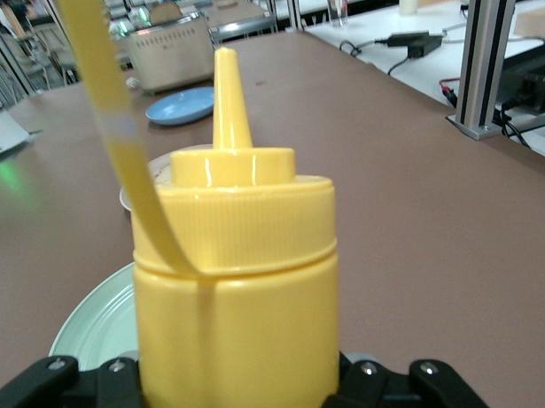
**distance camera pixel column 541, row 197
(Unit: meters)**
Roughly 0.382 meters.

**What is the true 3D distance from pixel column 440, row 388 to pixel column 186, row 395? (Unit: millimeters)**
Roughly 68 millimeters.

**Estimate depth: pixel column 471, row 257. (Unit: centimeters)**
Roughly 33.5 centimeters.

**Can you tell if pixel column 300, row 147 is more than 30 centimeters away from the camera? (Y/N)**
Y.

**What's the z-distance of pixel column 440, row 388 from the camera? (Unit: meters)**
Roughly 0.092 meters.

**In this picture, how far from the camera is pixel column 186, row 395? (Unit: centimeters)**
Roughly 8.4 centimeters.

